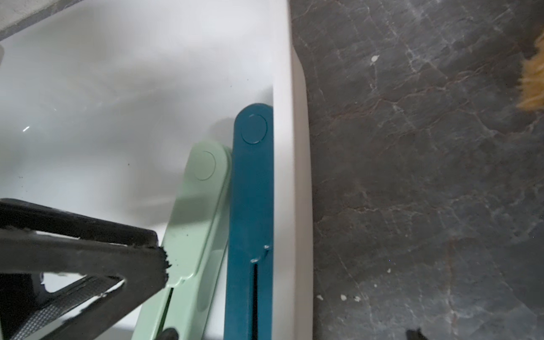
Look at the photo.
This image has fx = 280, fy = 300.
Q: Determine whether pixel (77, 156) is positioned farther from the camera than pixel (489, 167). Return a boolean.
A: True
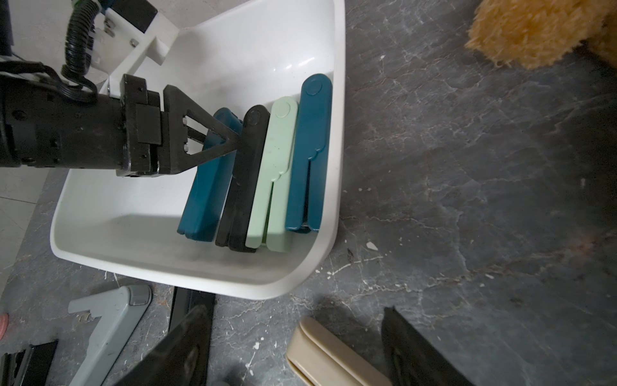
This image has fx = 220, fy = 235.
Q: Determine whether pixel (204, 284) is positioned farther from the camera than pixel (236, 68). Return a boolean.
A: False
